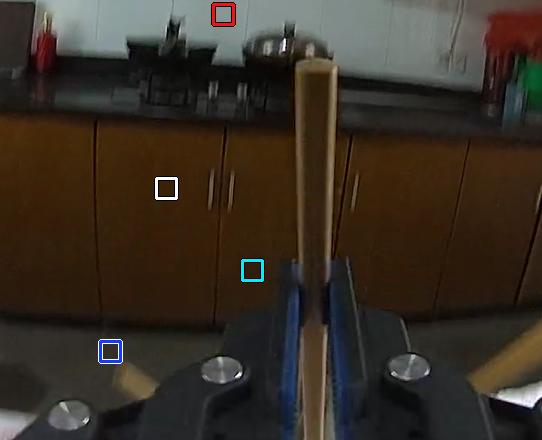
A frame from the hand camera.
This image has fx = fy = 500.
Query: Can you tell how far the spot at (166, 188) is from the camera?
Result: 138 centimetres.
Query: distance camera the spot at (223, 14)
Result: 173 centimetres.
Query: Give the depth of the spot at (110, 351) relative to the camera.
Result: 146 centimetres.
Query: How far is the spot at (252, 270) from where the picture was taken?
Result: 153 centimetres.
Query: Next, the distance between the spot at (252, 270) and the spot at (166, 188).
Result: 37 centimetres.
